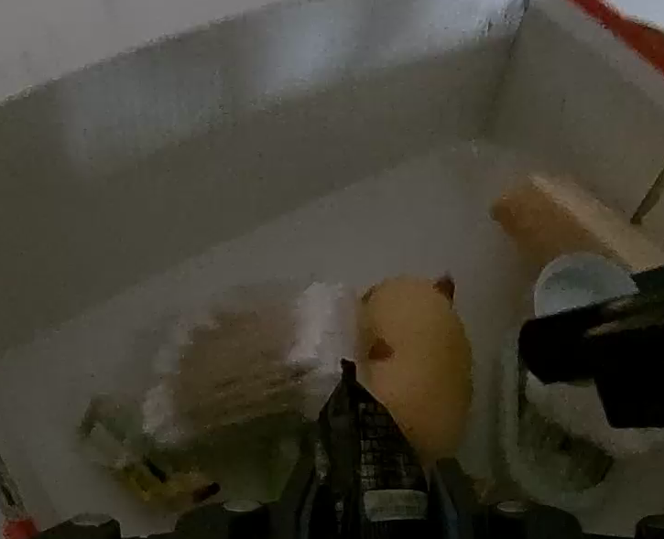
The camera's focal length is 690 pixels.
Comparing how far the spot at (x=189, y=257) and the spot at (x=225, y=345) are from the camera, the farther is the spot at (x=189, y=257).
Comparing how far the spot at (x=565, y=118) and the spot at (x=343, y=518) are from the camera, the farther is the spot at (x=565, y=118).
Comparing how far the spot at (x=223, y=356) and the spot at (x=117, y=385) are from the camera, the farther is the spot at (x=117, y=385).
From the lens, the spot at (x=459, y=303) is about 290 millimetres away.
